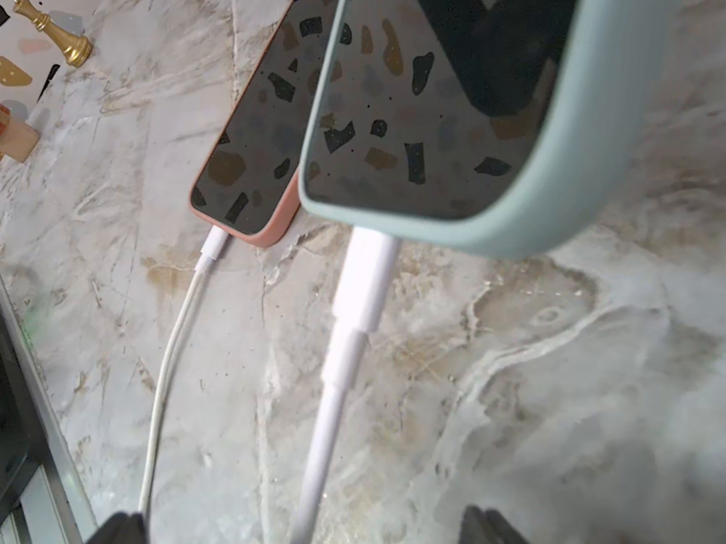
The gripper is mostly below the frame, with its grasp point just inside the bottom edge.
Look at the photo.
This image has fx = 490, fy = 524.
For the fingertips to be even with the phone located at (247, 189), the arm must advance 16.3 centimetres.
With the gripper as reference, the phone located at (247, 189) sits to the left.
